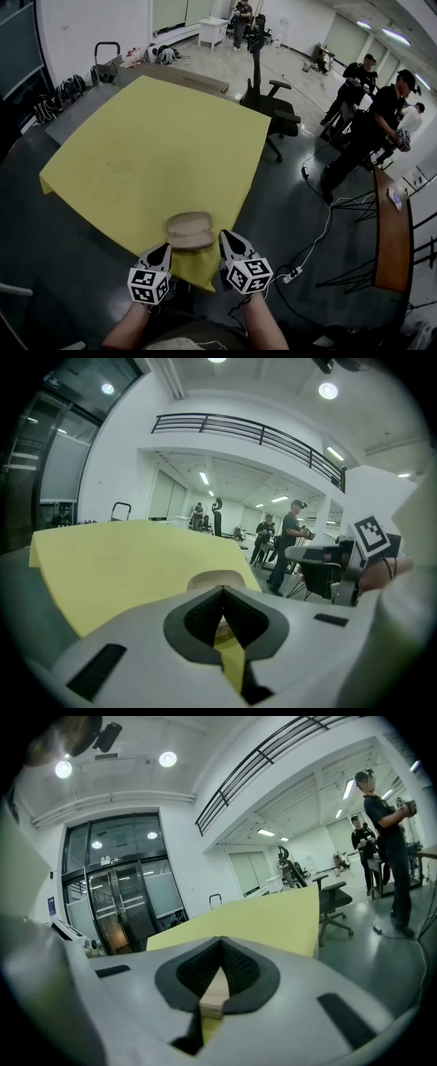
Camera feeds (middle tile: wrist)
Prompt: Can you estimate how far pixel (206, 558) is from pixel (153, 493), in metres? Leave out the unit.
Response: 4.32

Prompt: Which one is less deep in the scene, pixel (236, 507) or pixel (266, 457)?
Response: pixel (266, 457)

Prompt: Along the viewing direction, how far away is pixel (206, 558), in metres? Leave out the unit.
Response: 0.48

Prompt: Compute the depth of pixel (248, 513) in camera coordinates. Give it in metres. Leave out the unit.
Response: 5.75

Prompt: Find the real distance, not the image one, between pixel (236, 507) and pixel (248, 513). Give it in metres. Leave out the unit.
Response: 0.77

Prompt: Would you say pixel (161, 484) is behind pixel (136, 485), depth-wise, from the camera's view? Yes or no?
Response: yes

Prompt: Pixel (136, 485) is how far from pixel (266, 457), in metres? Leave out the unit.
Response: 3.61

